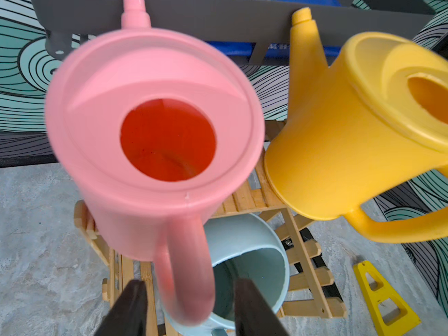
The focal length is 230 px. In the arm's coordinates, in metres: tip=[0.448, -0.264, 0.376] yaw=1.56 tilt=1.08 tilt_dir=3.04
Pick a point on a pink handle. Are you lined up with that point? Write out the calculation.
Pink handle: pixel (186, 264)
Going straight down, the gripper lands at: (190, 289)
Error right in the image ~ -0.004 m
Error up in the image ~ 0.006 m
Image right, in the arm's axes = (cos(yaw), sin(yaw)) = (cos(1.56), sin(1.56)) = (0.011, 1.000)
Image up, in the arm's axes = (-sin(yaw), cos(yaw)) = (-1.000, 0.011)
Move = error right * image right + error up * image up = -0.004 * (0.011, 1.000) + 0.006 * (-1.000, 0.011) = (-0.006, -0.004) m
Target = tip + move = (0.448, -0.264) + (-0.006, -0.004) = (0.442, -0.268) m
Length of the move = sqrt((-0.006)**2 + (-0.004)**2) = 0.007 m
Lined up (within 0.02 m)? 0.007 < 0.02, so yes
